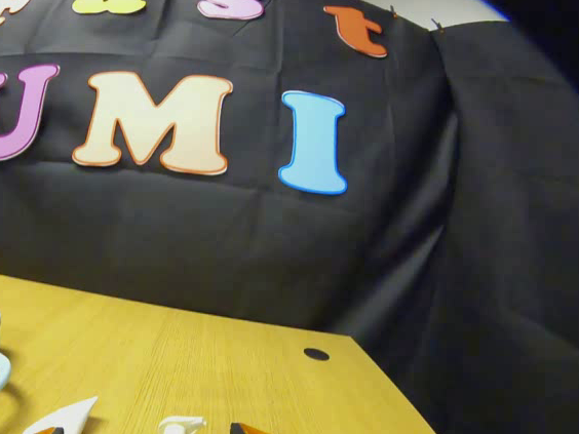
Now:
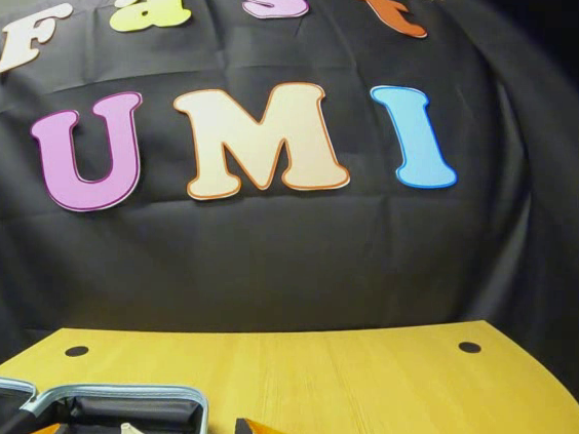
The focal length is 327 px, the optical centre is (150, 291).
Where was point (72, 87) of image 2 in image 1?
[13, 54]
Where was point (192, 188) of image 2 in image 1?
[77, 153]
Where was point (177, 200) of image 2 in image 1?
[62, 162]
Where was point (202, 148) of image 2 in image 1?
[97, 120]
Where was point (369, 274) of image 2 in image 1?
[225, 259]
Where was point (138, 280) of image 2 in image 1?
[12, 230]
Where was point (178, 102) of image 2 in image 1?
[93, 78]
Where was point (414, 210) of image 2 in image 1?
[287, 210]
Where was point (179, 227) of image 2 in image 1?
[57, 186]
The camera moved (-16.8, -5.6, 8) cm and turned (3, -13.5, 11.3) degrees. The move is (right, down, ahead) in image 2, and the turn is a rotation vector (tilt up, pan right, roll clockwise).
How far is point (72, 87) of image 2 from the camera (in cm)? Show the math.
In image 1: (13, 54)
Lens distortion: too large to triangulate
Depth by eye: about 72.3 cm
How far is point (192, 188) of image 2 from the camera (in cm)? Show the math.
In image 1: (77, 153)
Lens distortion: too large to triangulate
Depth by eye: about 72.5 cm
